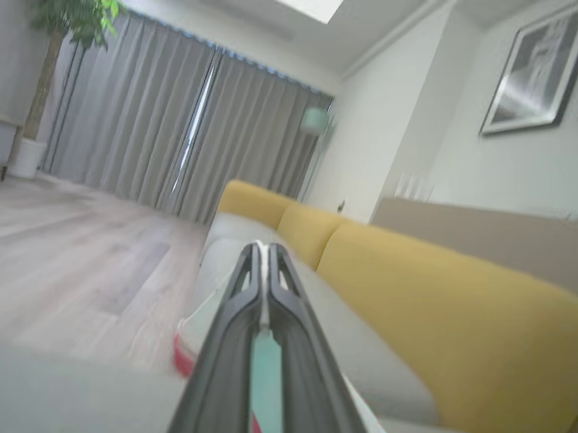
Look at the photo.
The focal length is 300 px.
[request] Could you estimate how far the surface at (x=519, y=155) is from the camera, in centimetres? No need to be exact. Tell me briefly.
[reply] 146 centimeters.
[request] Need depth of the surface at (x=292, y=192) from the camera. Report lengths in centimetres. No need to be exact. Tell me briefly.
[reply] Looks like 376 centimeters.
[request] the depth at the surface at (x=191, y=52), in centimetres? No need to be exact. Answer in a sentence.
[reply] Its depth is about 332 centimeters.
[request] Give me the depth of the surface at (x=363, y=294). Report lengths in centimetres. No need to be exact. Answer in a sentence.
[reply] The depth is 119 centimeters.
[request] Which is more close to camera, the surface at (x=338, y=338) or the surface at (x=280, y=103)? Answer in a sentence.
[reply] The surface at (x=338, y=338) is nearer.
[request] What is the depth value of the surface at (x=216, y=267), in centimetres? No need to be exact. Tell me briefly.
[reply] Maybe 105 centimeters.
